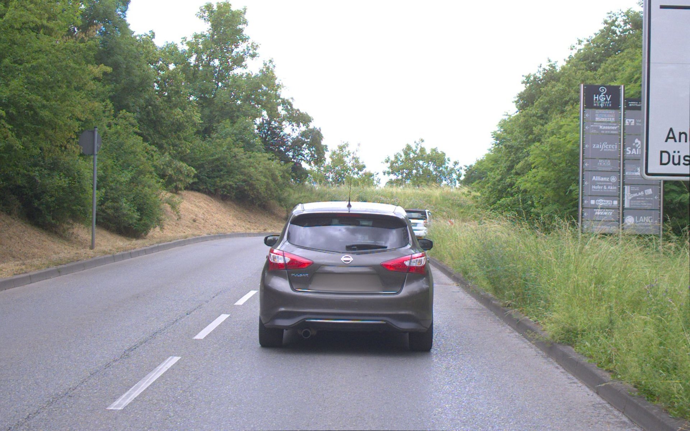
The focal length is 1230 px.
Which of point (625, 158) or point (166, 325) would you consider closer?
point (166, 325)

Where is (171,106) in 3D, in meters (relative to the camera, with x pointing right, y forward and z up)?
(-6.68, 48.04, 4.05)

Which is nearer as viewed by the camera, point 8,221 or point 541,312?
point 541,312

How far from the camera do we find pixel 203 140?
59.5 metres

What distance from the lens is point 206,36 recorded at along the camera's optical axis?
68.0 m

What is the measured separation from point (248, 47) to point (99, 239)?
3798cm

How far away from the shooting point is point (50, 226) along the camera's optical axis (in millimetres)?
30881

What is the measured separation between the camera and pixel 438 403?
31.1 ft

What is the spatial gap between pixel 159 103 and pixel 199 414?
4000cm

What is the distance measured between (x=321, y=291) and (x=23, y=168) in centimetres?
1438

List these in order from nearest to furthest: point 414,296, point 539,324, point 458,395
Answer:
point 458,395, point 414,296, point 539,324

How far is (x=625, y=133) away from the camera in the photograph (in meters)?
20.9

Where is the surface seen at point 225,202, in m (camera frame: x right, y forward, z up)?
(-5.59, 58.92, 0.40)

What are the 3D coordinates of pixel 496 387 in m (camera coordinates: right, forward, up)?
(1.31, 10.54, -1.50)

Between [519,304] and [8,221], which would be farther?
[8,221]

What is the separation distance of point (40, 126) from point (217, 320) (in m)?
8.89

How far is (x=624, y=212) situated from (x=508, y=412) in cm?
1228

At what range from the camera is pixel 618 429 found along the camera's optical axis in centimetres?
859

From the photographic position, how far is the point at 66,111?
2341cm

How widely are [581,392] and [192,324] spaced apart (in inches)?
238

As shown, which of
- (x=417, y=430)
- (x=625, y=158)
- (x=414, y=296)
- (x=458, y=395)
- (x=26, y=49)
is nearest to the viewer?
(x=417, y=430)

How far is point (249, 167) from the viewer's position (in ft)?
199

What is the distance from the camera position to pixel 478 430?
8.46 meters
